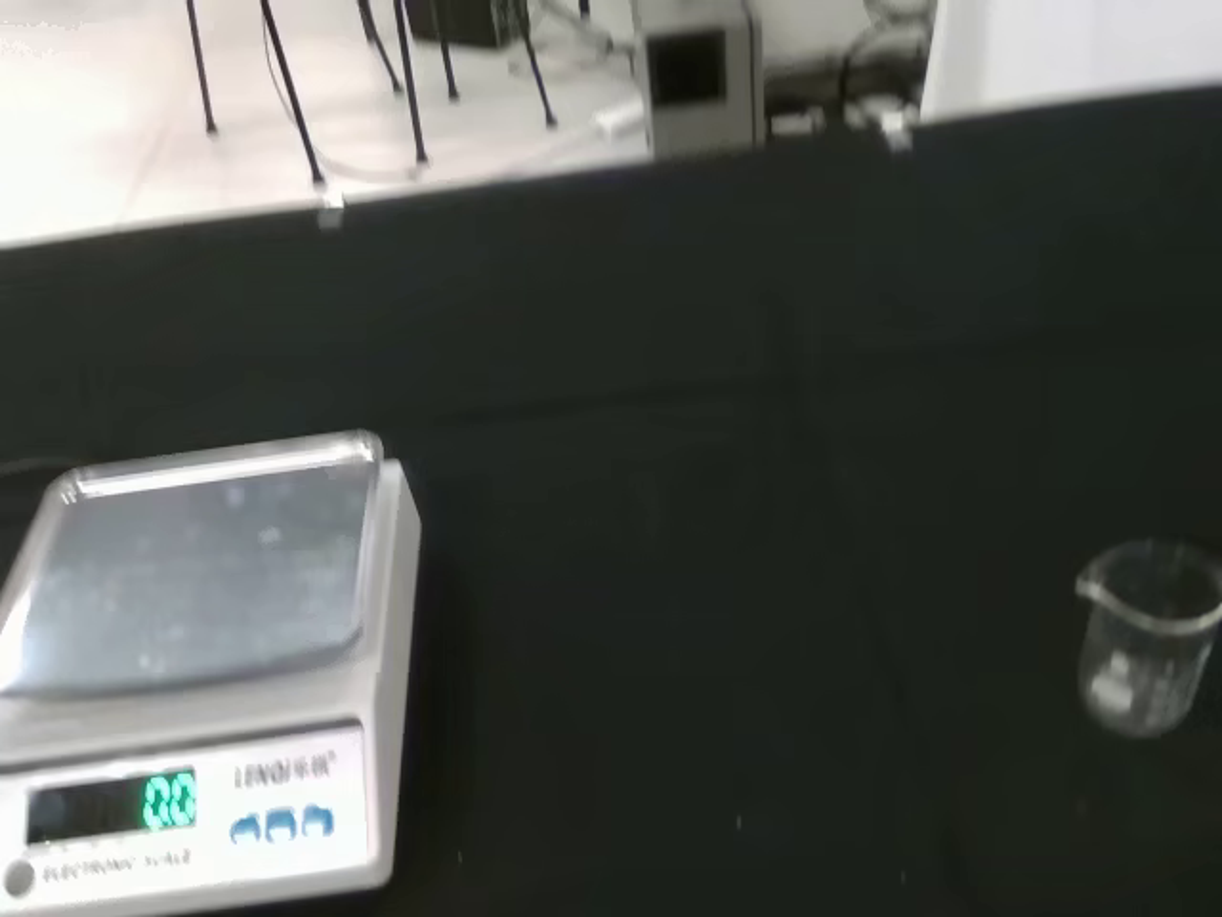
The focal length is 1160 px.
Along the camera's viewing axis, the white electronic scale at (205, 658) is 547 mm out.
